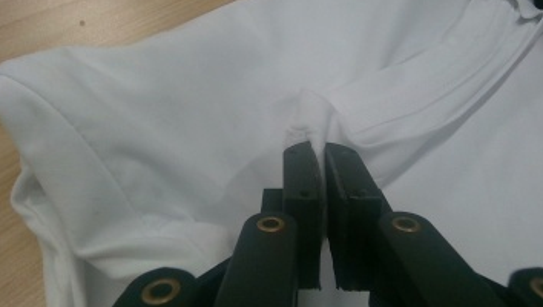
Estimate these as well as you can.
Q1. How far is the ribbed collar seen at (437, 75) from me, looking through this camera, in cm?
A1. 13.1

Q2. How far is the point at (361, 83) from me, looking through this camera, in cm?
A2. 12.5

Q3. How far is the point at (404, 235) from me, looking through this camera, in cm?
A3. 6.5

Q4. How far is the point at (375, 114) from me, looking through this camera, in cm?
A4. 11.3

Q5. How far is the point at (361, 148) from me, looking through this camera, in cm?
A5. 10.3

Q6. How far is the point at (0, 246) from me, looking through this camera, in cm?
A6. 10.2

Q7. In this picture, how far from the camera is the point at (29, 189), in cm?
A7. 9.2

Q8. Is the point at (491, 227) less than 4.2 centimeters away from where the picture was taken? Yes or no?
A8. no

